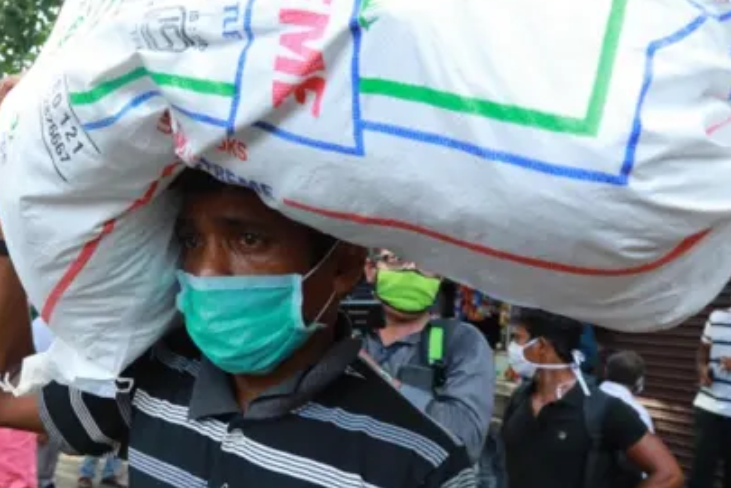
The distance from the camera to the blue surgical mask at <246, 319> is 124.7 cm.
